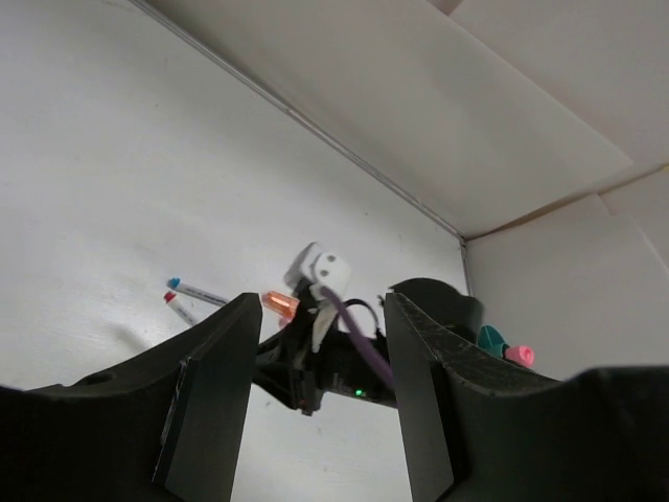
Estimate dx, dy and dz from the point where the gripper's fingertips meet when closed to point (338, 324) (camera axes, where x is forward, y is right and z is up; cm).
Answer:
(21.8, 0.7, -4.4)

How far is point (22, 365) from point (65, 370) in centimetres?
3.3

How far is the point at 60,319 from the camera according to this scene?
385 mm

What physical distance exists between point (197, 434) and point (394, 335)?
2.52 inches

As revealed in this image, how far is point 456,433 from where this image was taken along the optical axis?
0.064 metres

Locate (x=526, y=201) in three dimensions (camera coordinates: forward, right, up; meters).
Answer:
(1.000, 0.464, 0.137)

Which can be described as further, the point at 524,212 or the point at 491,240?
the point at 491,240

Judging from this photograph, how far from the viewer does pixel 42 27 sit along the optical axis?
1.589ft

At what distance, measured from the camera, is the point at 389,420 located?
649 millimetres

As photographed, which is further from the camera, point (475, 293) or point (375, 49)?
point (475, 293)

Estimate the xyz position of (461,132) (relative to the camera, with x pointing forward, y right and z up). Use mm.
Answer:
(824, 251, 252)

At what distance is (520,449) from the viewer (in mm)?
49

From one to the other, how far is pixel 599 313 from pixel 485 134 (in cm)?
45.9

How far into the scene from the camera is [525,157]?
2.844ft

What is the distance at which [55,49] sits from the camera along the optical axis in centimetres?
48.6

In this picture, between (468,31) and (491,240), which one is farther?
(491,240)

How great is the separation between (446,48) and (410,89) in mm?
97

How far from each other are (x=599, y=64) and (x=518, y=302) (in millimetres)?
548

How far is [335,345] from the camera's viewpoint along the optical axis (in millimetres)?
355

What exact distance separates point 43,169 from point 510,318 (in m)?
0.964

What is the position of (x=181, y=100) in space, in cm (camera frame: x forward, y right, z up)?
(59.4, -22.8, 22.8)

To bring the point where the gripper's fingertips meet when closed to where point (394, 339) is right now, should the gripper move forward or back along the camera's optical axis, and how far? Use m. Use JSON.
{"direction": "back", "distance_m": 0.023}

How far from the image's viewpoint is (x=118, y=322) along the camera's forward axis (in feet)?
1.380

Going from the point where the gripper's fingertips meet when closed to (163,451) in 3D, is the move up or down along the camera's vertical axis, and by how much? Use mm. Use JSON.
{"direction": "down", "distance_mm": 17}

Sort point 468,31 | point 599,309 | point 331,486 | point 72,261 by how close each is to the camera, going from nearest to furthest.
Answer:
1. point 72,261
2. point 331,486
3. point 468,31
4. point 599,309

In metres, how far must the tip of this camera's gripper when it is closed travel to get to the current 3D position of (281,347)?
0.216

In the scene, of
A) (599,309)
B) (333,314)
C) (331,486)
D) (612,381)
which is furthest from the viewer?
(599,309)
